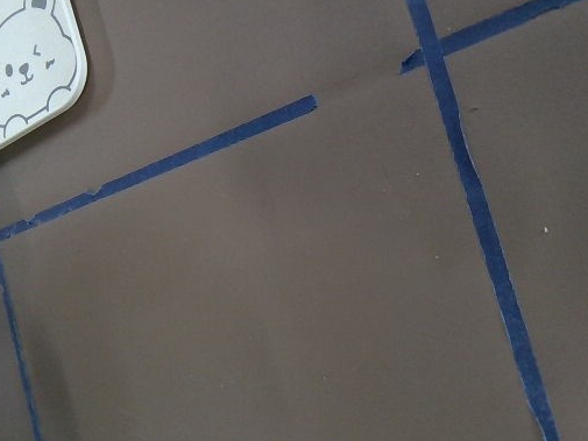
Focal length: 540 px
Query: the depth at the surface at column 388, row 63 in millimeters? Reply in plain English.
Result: It's roughly 304 millimeters from the lens.
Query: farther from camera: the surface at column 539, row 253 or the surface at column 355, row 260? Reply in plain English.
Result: The surface at column 355, row 260, by depth.
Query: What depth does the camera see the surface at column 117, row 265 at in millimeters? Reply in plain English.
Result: Close to 406 millimeters.
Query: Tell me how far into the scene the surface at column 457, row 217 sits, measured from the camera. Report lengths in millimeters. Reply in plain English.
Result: Somewhere near 294 millimeters.
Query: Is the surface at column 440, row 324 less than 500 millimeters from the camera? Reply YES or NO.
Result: YES
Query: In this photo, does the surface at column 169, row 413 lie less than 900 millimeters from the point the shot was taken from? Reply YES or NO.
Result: YES
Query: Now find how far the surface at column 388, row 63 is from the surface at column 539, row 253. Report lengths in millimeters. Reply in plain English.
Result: Close to 131 millimeters.
